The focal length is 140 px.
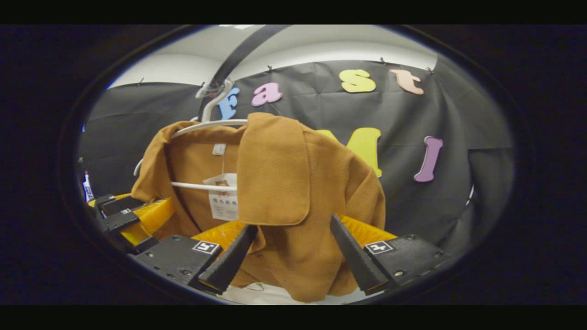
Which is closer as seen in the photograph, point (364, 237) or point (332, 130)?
point (364, 237)

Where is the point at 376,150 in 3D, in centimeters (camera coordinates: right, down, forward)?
(36.1, -12.9, 51.7)

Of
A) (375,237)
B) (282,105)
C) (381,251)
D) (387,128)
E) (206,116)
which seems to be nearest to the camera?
(381,251)

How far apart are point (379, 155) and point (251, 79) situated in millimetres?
932

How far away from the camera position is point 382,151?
1.664 feet

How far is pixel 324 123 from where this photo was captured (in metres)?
0.582

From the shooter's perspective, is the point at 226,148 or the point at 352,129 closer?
the point at 226,148

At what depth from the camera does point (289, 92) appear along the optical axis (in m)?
0.611

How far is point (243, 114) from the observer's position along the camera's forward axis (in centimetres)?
74.4

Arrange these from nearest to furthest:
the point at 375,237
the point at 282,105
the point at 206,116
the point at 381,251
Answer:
the point at 381,251
the point at 375,237
the point at 206,116
the point at 282,105

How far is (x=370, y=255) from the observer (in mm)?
62

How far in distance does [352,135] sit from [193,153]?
582 millimetres

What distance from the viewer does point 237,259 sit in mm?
77

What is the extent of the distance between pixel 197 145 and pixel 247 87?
84.0 centimetres

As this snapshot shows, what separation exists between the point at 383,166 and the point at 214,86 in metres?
0.653

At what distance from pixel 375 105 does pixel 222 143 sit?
0.648 meters

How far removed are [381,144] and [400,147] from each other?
0.350 ft

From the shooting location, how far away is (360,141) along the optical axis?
53.6 cm

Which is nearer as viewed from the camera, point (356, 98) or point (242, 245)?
point (242, 245)

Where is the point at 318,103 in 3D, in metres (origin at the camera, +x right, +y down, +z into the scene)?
(0.120, -0.393, 0.569)

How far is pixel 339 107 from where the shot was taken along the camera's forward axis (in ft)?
1.762

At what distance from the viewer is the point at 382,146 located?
50.3cm

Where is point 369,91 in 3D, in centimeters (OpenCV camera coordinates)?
(36.8, -46.6, 46.0)
